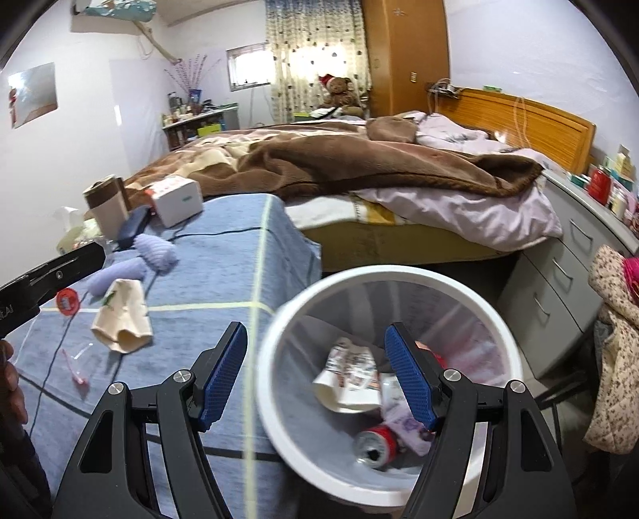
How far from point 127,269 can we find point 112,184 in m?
0.24

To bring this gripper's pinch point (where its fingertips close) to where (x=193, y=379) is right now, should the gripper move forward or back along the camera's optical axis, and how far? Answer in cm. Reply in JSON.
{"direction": "back", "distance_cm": 5.8}

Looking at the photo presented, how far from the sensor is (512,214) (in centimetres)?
51.9

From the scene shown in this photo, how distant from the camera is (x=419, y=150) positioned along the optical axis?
630mm

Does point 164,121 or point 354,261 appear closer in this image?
point 354,261

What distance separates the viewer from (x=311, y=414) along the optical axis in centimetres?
20.8

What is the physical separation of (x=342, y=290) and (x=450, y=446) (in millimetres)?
225

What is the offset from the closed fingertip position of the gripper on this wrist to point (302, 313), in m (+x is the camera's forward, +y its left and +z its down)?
(0.112, 0.012, 0.012)

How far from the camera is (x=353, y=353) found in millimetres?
284

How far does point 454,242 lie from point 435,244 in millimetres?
61

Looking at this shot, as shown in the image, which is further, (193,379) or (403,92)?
(403,92)

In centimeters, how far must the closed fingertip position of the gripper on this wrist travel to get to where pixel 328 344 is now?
16.7

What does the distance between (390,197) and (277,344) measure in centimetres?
50.9

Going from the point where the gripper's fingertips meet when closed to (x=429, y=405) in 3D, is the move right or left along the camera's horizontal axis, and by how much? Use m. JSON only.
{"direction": "right", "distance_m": 0.037}

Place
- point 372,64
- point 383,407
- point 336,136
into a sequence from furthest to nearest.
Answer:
point 372,64, point 336,136, point 383,407

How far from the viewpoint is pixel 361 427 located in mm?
242

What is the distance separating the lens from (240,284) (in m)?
0.28

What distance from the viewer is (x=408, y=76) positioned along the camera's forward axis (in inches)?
54.83

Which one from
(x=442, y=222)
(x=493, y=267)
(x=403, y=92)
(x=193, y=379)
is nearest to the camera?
(x=193, y=379)

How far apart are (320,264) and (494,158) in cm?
65.1

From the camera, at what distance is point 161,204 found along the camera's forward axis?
379mm

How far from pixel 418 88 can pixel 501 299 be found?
169.1 cm

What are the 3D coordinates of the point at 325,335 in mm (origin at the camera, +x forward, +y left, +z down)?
(281, -15, 82)

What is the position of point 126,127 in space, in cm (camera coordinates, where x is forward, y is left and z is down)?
(135.3, 154.5, -114.4)

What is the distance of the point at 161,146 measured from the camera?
192.5 centimetres

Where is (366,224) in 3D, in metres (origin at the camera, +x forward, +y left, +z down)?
(0.608, -0.134, -0.104)

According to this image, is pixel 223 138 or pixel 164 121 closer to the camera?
pixel 223 138
